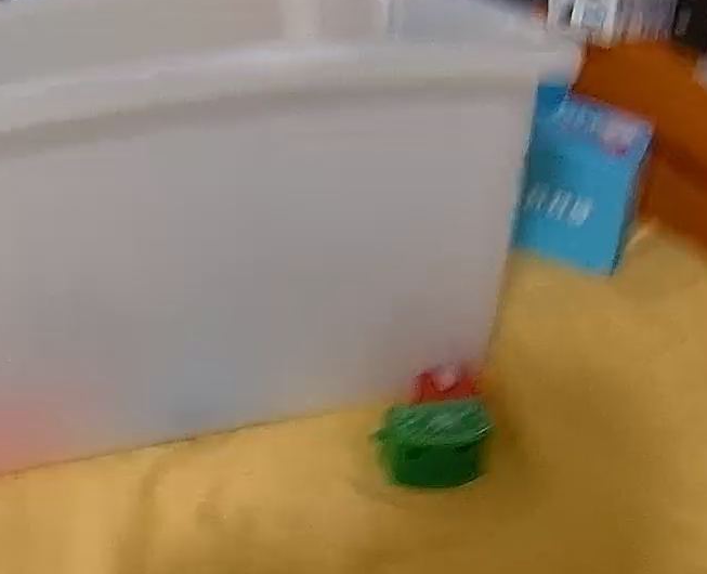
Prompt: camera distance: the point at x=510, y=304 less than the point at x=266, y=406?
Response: No.

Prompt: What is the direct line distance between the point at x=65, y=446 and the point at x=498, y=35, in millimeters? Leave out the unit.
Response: 212

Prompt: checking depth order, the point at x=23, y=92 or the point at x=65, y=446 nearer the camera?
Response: point at x=23, y=92

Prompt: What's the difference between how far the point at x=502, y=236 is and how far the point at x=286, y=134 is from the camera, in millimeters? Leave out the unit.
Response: 56

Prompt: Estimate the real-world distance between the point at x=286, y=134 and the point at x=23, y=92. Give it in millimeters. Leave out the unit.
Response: 74

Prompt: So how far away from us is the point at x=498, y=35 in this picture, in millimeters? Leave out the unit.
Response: 281

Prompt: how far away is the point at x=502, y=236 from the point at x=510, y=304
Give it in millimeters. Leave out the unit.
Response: 89

